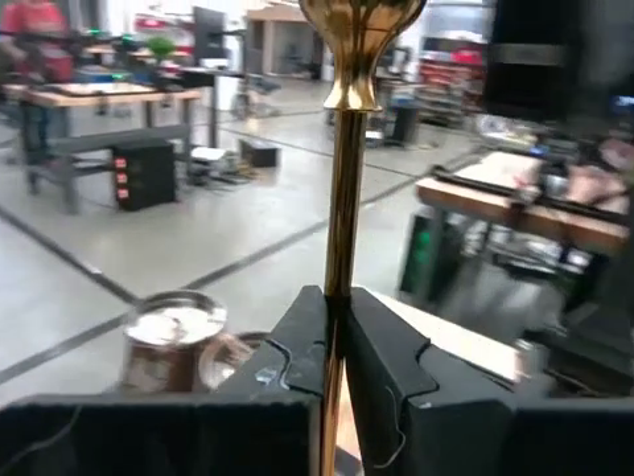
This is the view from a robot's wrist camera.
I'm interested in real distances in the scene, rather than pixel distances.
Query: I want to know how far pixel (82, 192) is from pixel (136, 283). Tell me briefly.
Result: The distance is about 1.77 meters.
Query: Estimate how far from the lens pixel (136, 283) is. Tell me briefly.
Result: It's about 2.51 meters away.
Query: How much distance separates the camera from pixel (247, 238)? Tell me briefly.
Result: Somewhere near 3.23 meters.
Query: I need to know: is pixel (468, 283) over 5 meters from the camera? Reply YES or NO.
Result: NO
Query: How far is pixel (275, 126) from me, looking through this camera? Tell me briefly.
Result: Approximately 5.90 meters.
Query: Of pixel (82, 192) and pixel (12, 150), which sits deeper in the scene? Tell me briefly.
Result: Probably pixel (12, 150).
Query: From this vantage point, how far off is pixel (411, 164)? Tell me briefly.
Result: 5.25 meters from the camera.
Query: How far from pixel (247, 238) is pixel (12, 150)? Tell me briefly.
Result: roughly 3.19 meters
